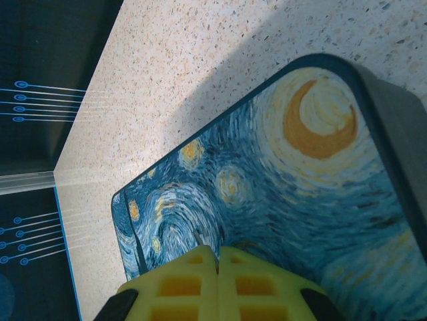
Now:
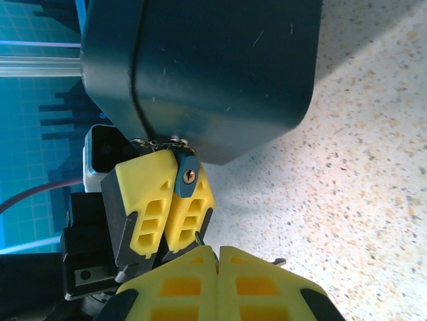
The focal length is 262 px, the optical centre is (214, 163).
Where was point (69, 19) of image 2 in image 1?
out of view
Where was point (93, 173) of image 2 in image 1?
out of view
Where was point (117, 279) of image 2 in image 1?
out of view
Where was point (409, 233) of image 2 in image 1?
out of view
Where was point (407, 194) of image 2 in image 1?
out of view
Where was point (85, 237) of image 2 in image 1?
out of view
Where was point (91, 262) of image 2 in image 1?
out of view
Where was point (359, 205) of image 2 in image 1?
out of view
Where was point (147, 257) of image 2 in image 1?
out of view
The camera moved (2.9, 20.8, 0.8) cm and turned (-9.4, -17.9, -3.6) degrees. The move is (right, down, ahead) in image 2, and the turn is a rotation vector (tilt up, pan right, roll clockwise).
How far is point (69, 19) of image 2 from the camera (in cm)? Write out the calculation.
Same point in image 1: out of view, so can't triangulate
Depth ≈ 64.0 cm
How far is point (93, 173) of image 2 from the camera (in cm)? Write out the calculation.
Same point in image 1: out of view, so can't triangulate
Depth ≈ 20.6 cm
